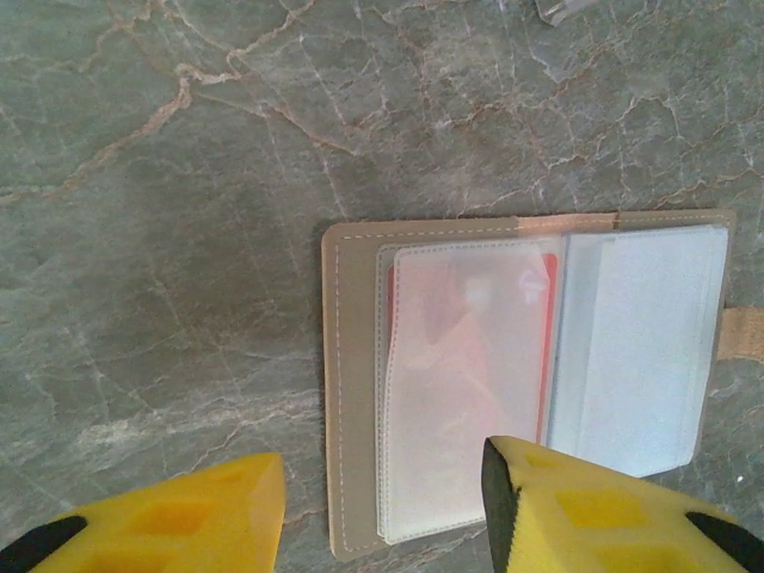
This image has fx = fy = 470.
Checking alignment with the card holder at pixel x=470, y=305: does the arm go left or right?
Answer: right
Give the along-axis distance from the fingertip plane to the card holder at pixel x=470, y=305. Roughly is fine.
Answer: 2 inches
